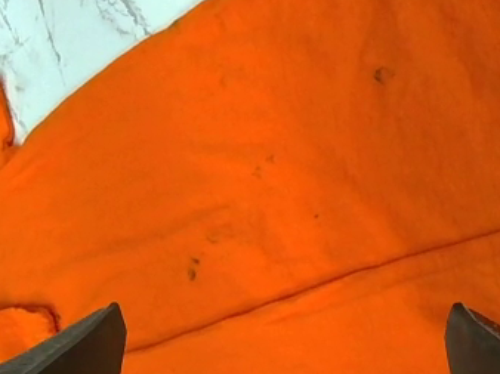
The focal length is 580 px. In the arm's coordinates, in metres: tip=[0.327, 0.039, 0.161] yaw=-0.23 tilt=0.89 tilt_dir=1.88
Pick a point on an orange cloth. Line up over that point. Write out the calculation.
Orange cloth: pixel (346, 151)
Spot straight below the gripper: (453, 249)
Error right in the picture ≈ -0.055 m
Error up in the picture ≈ 0.046 m
Picture right, in the arm's axes = (cos(yaw), sin(yaw)) = (cos(-0.23), sin(-0.23)) = (0.974, -0.228)
Picture up, in the arm's axes = (-sin(yaw), cos(yaw)) = (0.228, 0.974)
Move = error right · picture right + error up · picture up = -0.055 · (0.974, -0.228) + 0.046 · (0.228, 0.974) = (-0.043, 0.057) m
New position = tip + move = (0.327, 0.039) + (-0.043, 0.057) = (0.284, 0.096) m
Distance to move = √((-0.043)² + 0.057²) = 0.071 m
Lined up already (within 0.02 m)? 0.071 ≥ 0.02, so no
